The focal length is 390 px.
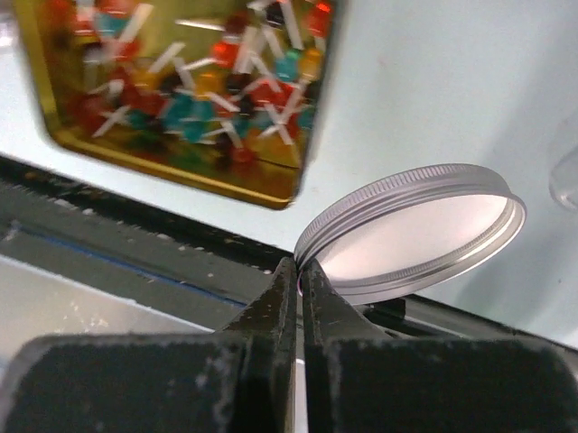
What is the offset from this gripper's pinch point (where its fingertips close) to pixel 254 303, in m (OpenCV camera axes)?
(-0.013, 0.004, -0.051)

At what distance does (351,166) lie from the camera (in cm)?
27.2

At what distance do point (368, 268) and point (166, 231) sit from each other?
0.815 ft

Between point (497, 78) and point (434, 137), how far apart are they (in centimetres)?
4.8

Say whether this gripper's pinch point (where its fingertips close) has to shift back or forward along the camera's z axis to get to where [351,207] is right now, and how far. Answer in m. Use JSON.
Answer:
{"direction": "back", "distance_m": 0.035}

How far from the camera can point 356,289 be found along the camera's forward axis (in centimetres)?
17.1

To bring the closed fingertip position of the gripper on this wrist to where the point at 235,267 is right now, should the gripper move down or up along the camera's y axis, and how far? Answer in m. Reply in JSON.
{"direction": "down", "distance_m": 0.030}

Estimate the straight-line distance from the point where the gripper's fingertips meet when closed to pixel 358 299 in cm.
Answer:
4.1

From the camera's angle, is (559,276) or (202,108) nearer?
(202,108)

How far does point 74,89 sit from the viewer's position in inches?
10.34

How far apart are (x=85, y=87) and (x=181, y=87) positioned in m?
0.07

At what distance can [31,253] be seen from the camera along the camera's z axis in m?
0.43

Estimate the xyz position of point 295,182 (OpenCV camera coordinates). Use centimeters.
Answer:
(0.5, -2.2, 25.3)

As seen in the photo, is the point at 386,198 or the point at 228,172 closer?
the point at 386,198

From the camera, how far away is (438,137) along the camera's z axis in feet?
0.80

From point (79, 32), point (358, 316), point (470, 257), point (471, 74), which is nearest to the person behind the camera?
point (358, 316)

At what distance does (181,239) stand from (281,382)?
32.3 centimetres

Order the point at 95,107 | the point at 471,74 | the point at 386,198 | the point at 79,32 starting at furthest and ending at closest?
the point at 95,107 → the point at 79,32 → the point at 471,74 → the point at 386,198

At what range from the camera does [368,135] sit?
25.5cm

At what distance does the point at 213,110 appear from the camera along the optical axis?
0.26 m

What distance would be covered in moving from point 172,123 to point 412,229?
193mm

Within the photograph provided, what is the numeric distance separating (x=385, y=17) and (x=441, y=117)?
0.224 ft

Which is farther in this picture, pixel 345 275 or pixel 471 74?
pixel 471 74

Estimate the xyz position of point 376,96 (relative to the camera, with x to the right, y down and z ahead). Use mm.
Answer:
(54, -74, 238)

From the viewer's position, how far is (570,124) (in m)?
0.22

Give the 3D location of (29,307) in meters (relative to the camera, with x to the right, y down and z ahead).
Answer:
(-0.340, 0.119, 0.516)

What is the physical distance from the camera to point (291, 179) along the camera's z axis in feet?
0.86
